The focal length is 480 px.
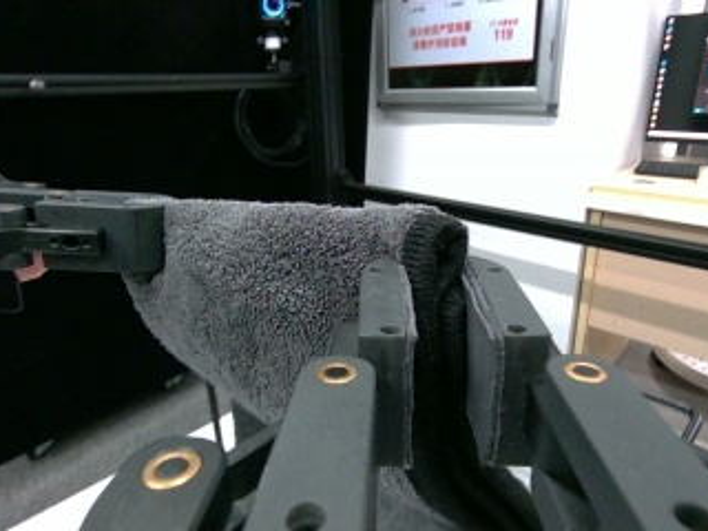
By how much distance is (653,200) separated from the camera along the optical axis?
3.599ft

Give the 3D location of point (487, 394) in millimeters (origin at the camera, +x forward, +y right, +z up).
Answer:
(80, 23, -22)

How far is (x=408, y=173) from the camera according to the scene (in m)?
1.630

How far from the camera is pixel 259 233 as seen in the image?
0.490ft

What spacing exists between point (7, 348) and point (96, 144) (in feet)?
1.842

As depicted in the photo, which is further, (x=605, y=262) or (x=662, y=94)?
(x=662, y=94)

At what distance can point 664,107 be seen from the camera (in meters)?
1.389

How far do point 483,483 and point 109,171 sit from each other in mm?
1315

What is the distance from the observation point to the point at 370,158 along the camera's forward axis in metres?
1.739

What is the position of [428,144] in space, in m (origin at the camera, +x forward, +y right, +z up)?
(1.538, 0.242, 0.390)

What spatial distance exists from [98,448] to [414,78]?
4.874 ft

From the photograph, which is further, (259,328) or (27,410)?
(27,410)

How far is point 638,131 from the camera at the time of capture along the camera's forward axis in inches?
55.88

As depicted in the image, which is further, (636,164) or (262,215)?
(636,164)

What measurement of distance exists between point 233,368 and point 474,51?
137.3 cm

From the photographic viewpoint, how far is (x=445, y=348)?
0.097 meters

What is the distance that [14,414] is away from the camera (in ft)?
4.354

